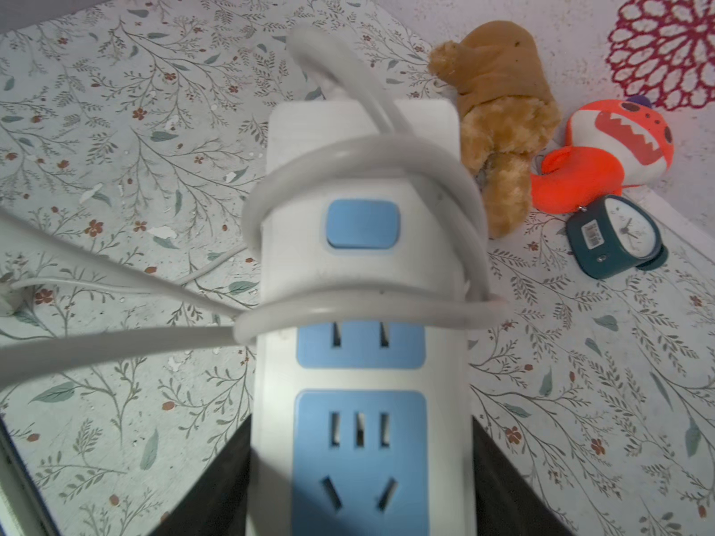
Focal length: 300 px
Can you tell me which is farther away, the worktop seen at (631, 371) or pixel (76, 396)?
The worktop seen at (631, 371)
